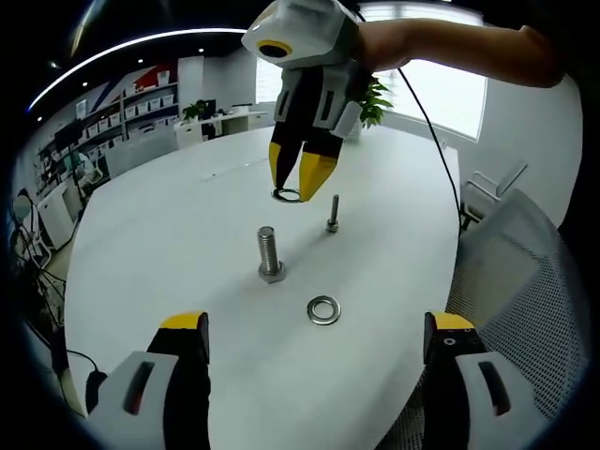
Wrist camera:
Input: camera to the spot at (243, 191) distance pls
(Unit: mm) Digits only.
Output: 419
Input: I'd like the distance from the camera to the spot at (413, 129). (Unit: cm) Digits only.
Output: 200.5
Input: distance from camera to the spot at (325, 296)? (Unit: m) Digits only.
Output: 0.215
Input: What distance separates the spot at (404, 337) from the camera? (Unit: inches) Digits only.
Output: 6.8
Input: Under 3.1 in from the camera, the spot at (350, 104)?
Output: No
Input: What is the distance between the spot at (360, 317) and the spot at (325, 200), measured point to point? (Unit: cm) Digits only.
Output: 25.7
